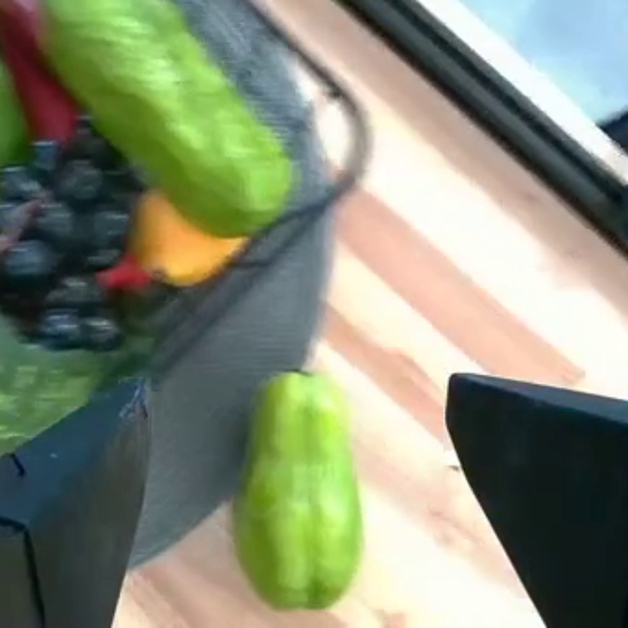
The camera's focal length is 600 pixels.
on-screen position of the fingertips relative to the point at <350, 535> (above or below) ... above
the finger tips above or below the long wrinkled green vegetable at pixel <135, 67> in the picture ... below
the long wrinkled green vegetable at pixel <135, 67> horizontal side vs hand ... left
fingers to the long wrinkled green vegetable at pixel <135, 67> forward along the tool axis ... 13 centimeters
